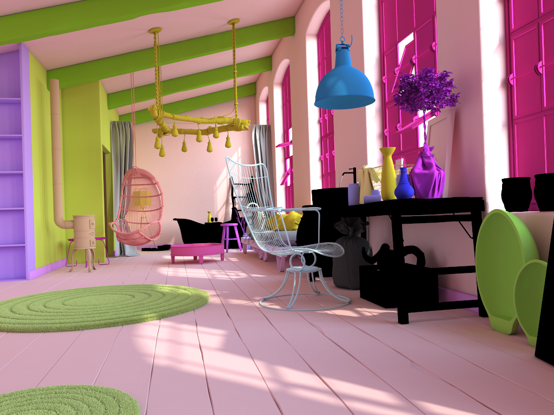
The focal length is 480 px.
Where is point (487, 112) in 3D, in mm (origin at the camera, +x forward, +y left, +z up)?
(3316, -1453, 694)

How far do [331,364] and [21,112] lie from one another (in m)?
5.61

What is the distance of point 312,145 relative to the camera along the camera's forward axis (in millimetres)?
7603

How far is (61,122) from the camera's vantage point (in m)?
8.24

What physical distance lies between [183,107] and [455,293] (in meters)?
9.48

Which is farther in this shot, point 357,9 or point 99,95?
point 99,95

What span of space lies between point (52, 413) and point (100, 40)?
20.4ft

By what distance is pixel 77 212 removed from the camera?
8.35m

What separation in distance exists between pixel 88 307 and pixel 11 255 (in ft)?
10.7

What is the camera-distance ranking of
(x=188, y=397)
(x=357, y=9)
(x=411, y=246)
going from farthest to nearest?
(x=357, y=9), (x=411, y=246), (x=188, y=397)

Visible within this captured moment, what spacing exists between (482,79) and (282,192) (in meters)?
6.98

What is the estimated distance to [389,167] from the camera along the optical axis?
11.3 ft

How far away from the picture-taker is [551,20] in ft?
9.72

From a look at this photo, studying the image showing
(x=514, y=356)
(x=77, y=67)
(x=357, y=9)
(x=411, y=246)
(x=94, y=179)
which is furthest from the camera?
(x=94, y=179)

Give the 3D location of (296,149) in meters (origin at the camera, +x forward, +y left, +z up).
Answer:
(8.33, -0.34, 1.11)

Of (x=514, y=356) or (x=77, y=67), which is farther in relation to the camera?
(x=77, y=67)

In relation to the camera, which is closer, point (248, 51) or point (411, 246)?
point (411, 246)

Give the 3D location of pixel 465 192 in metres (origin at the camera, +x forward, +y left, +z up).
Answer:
(3.54, -1.39, 0.15)

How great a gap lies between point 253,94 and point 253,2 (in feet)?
17.0

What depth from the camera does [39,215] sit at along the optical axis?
673 cm

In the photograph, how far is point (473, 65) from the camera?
11.1 ft

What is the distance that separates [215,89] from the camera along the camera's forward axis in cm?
1173

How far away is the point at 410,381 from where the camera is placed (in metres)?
2.08
